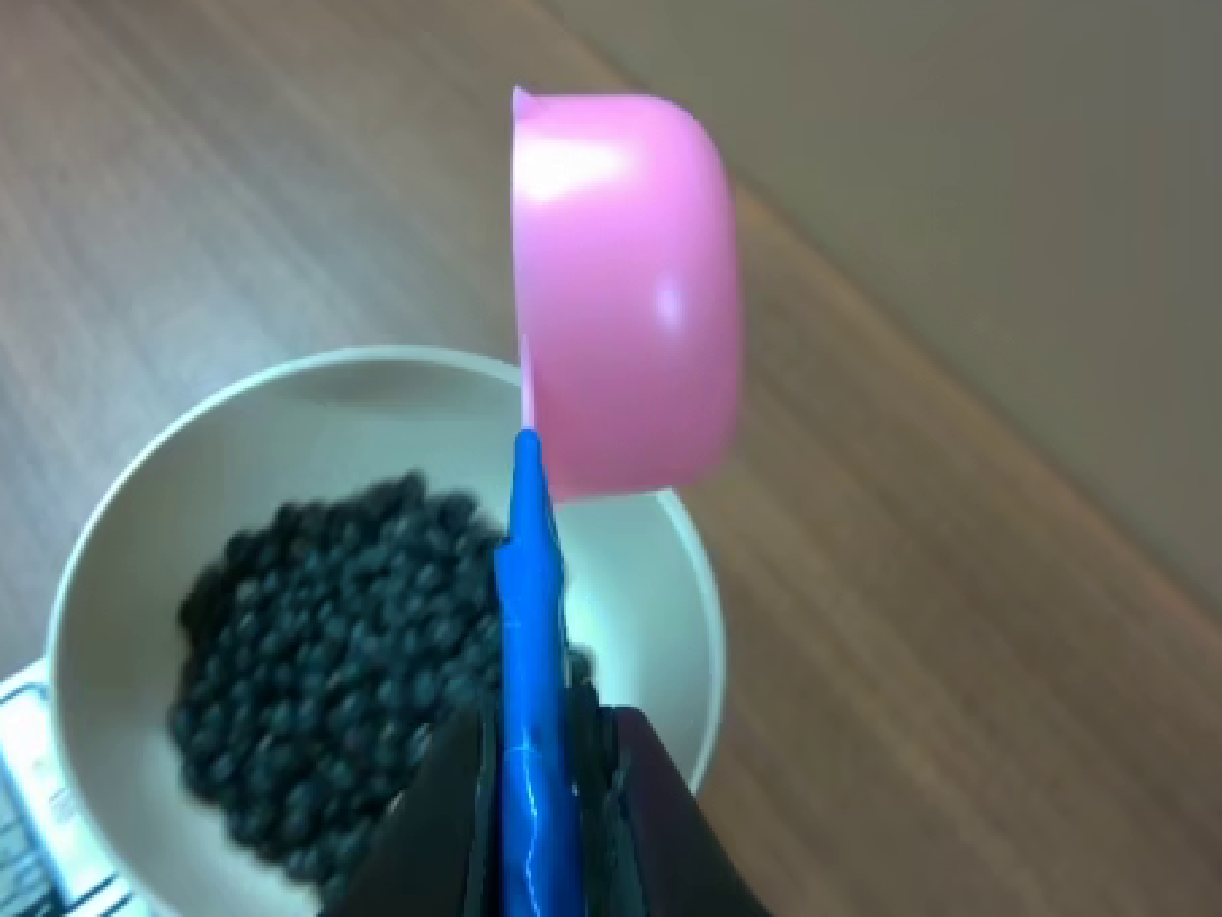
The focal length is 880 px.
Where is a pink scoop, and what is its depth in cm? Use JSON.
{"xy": [621, 192], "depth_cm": 12.8}
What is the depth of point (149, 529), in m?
0.243
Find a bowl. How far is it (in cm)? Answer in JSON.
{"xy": [368, 413], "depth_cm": 27.7}
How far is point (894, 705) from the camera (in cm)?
34.1
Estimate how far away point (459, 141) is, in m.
0.481
